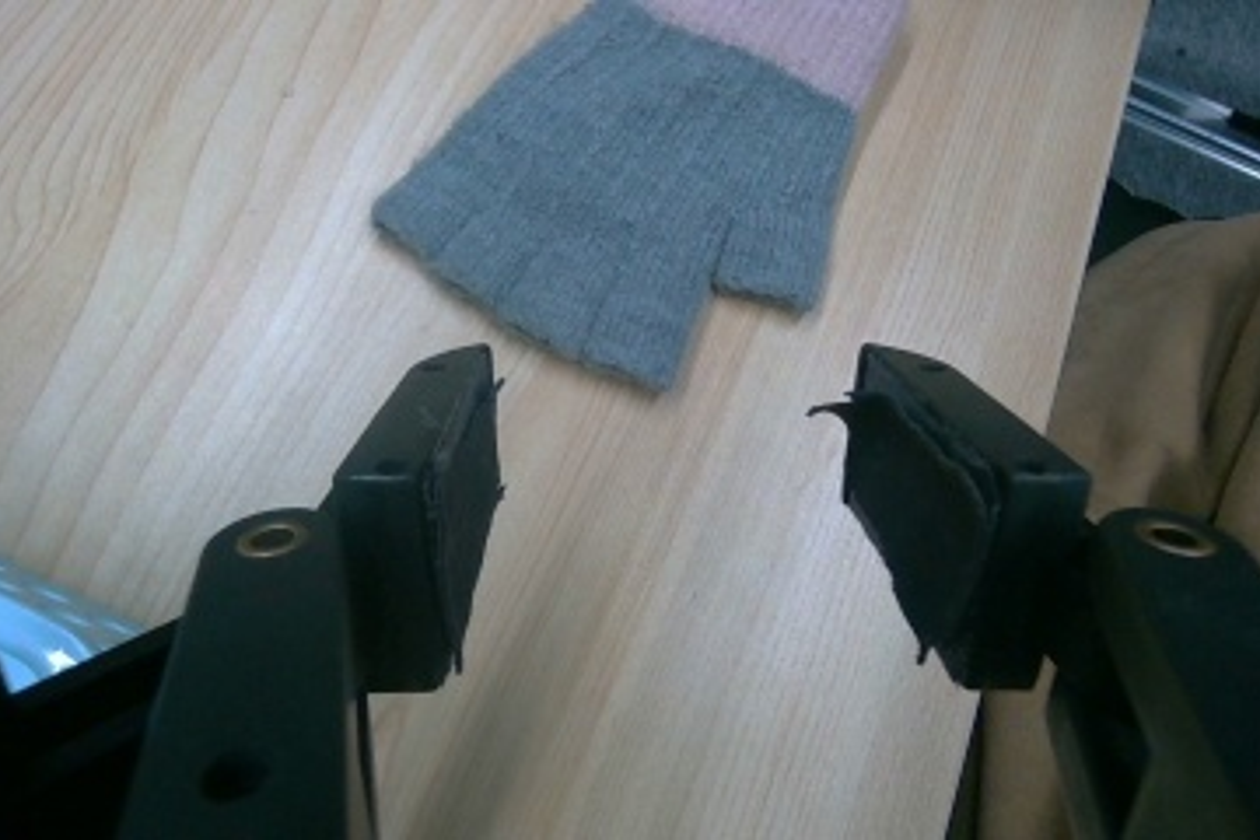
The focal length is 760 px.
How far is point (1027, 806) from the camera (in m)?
0.182
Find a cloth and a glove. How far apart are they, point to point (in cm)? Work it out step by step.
Cloth: at (1209, 411), depth ≈ 21.2 cm
Glove: at (624, 183), depth ≈ 21.5 cm
Gap in the image plane ≈ 17.7 cm
Depth gap = 21.5 - 21.2 = 0.3 cm
Straight-line distance = √(gap in the image plane² + depth gap²) = √(17.7² + 0.3²) = 17.7 cm
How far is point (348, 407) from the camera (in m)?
0.190
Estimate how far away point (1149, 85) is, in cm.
109.7
